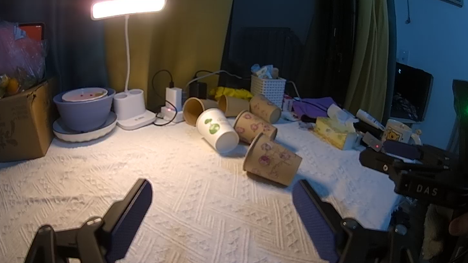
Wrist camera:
(1) To grab the desk lamp from the side while staying clear of the cup, approach from its left or right side, camera's view?
Solution: left
(2) Knock the desk lamp into the cup: which way does the cup go on camera, left or right?
Solution: right
(3) For an observer way out past the desk lamp and the cup, facing the camera, which would be the background object, the cup or the desk lamp?
Solution: the cup
